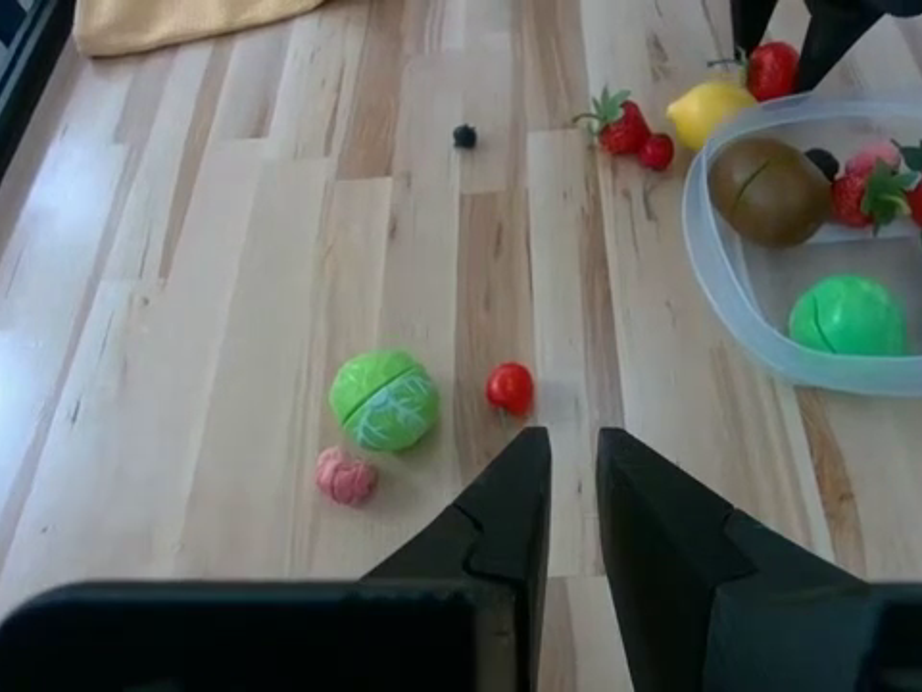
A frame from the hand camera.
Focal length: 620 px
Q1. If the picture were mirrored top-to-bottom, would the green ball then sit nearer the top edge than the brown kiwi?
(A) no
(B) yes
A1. B

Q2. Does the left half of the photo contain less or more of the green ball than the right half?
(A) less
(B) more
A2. A

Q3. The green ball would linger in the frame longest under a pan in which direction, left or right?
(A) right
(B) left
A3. A

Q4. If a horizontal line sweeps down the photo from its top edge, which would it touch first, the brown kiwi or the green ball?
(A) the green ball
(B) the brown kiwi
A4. B

